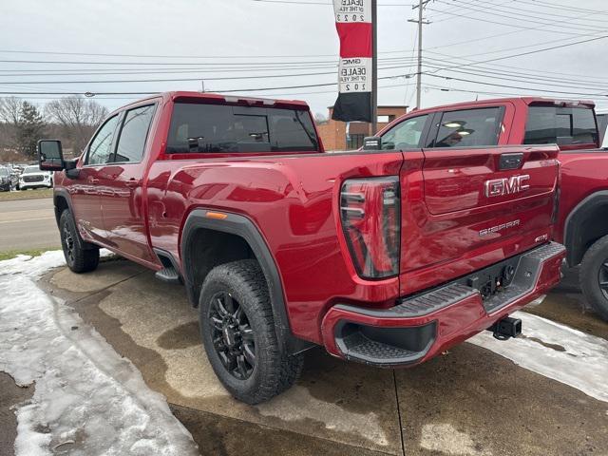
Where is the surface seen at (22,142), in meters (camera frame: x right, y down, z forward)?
(-45.96, -14.03, 69.25)

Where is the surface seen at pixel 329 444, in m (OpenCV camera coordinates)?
(0.14, 1.16, 2.28)

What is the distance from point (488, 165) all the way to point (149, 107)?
2.88m

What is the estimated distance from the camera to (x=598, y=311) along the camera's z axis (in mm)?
3775

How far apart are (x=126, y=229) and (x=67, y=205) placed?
6.90 ft

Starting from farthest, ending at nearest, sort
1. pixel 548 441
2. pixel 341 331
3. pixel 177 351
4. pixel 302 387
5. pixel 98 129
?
pixel 98 129
pixel 177 351
pixel 302 387
pixel 548 441
pixel 341 331

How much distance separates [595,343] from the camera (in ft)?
11.0

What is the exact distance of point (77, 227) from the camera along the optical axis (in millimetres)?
5121

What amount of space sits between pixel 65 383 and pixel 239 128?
243 cm

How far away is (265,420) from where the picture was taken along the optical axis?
2.50 metres

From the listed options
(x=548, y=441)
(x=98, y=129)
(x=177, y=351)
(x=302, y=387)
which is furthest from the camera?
(x=98, y=129)

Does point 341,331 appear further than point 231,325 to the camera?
No

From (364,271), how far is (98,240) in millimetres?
3796

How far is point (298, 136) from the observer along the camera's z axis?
432cm

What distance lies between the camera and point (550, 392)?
8.84 feet

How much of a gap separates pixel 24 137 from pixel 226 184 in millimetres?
81170

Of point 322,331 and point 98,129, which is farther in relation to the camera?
point 98,129

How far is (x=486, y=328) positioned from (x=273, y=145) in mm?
2578

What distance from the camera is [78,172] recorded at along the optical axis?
4738mm

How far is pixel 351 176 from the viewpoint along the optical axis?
5.91 ft

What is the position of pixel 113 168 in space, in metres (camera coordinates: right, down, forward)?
(-1.76, -0.55, 3.93)

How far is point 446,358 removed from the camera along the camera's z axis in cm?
315

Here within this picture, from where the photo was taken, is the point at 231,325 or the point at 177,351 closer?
the point at 231,325
